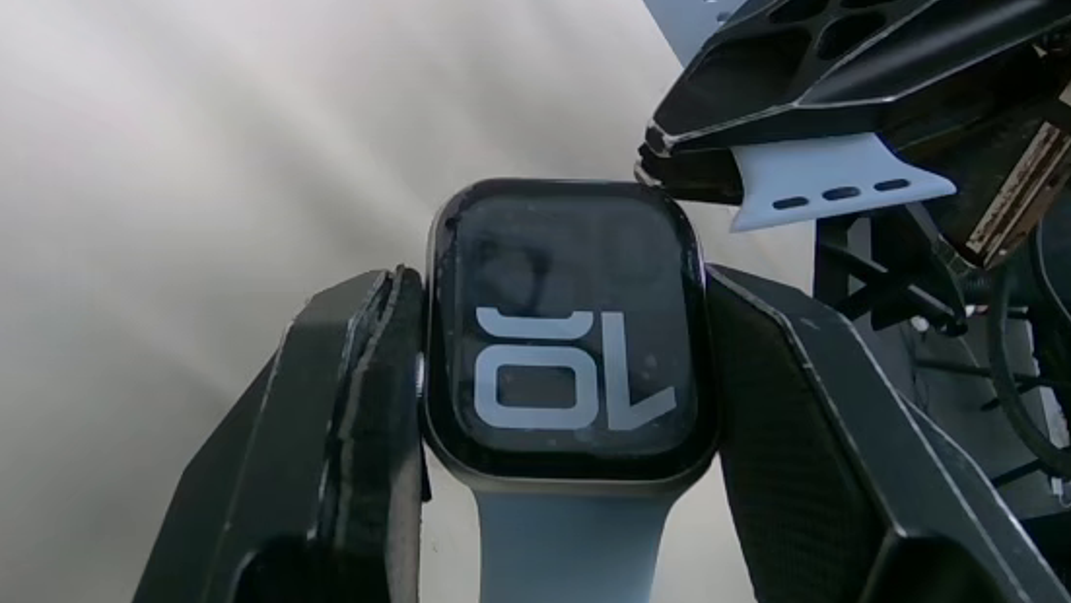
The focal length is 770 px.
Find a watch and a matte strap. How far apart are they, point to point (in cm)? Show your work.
Watch: at (568, 395), depth ~ 8.5 cm
Matte strap: at (568, 563), depth ~ 8.8 cm
Gap in the image plane ~ 2.0 cm
Depth gap = 8.8 - 8.5 = 0.3 cm
Total distance = sqrt(gap in the image plane**2 + depth gap**2) = sqrt(2.0**2 + 0.3**2) = 2.0 cm
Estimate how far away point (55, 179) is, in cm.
11.8
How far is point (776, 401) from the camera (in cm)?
7.2
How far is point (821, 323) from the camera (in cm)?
7.4
